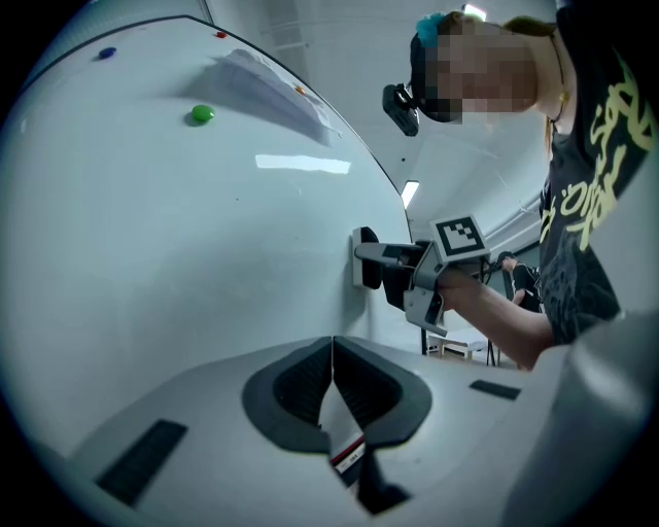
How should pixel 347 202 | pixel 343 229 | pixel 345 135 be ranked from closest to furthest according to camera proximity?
pixel 343 229, pixel 347 202, pixel 345 135

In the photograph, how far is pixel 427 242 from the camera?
19.2 centimetres

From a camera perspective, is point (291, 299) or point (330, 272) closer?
point (291, 299)

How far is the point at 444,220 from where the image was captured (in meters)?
0.180

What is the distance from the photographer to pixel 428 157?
2043 mm

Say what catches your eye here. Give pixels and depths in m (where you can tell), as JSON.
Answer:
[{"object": "whiteboard", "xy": [154, 226]}, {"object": "eraser", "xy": [371, 276], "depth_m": 0.263}]

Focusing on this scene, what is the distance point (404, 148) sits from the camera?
6.790ft

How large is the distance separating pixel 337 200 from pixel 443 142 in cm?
282.8

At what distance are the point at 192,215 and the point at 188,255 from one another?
3.7cm

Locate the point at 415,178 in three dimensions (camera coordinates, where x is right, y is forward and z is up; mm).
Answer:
(1599, 2504, 1578)

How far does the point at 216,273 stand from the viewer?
0.118 meters

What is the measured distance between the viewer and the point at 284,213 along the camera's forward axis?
0.187m

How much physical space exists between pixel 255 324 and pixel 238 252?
0.071 meters

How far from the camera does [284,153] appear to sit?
20.6 centimetres

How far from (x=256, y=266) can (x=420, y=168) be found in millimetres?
3172

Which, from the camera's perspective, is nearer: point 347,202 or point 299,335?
point 299,335

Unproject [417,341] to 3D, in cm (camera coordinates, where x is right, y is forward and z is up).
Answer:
(34.0, 52.2, -31.0)

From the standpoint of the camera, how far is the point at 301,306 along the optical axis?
0.582ft
